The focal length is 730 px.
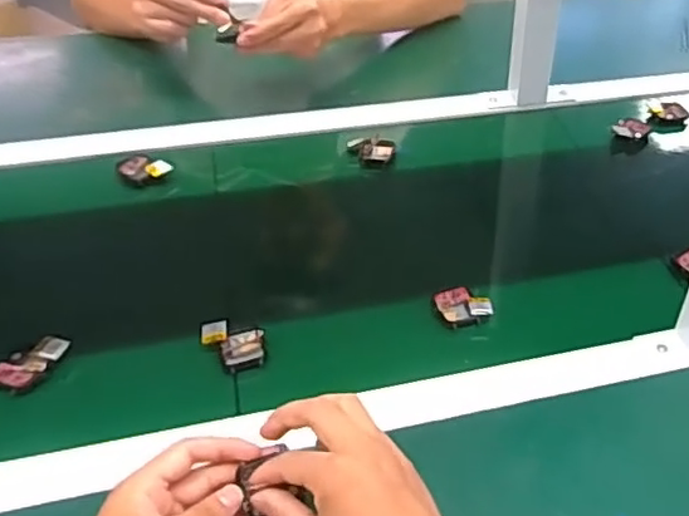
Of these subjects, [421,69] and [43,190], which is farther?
[421,69]

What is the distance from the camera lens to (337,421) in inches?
17.16

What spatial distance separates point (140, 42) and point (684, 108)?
2.252 ft

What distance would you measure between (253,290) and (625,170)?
66.6 cm

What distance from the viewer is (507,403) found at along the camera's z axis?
53.4 cm

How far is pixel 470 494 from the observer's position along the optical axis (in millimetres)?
487

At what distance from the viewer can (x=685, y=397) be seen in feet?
1.748

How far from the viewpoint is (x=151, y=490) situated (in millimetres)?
441

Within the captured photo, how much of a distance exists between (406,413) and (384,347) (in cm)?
9.2

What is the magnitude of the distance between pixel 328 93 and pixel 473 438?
1.941 ft

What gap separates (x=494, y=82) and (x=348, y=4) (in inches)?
8.17

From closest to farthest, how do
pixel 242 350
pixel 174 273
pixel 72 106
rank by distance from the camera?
pixel 242 350 → pixel 72 106 → pixel 174 273

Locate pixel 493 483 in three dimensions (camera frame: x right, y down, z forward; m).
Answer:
(0.104, 0.158, 0.494)

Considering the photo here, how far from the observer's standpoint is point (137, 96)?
3.257 ft

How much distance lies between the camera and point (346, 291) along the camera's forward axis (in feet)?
4.492

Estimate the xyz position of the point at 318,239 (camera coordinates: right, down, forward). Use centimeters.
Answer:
(-3.9, -3.1, 131.4)

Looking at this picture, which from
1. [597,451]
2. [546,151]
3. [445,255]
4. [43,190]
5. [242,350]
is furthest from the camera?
[445,255]

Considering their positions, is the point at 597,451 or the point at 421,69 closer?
the point at 597,451

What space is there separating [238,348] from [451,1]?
25.16 inches

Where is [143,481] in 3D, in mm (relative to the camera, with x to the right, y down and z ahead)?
(-113, 130, 440)

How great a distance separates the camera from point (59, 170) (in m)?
0.803

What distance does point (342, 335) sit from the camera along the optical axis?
0.617 m
